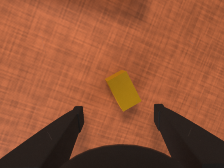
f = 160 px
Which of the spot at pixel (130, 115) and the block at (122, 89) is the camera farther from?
The spot at pixel (130, 115).
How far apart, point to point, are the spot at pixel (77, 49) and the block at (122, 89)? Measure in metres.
0.063 metres.
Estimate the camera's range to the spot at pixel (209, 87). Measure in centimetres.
18.7 centimetres.
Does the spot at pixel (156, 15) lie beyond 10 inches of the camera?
Nope.
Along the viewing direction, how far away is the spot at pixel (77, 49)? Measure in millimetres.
160 millimetres.
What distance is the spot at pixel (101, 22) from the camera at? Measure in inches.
6.3 inches.
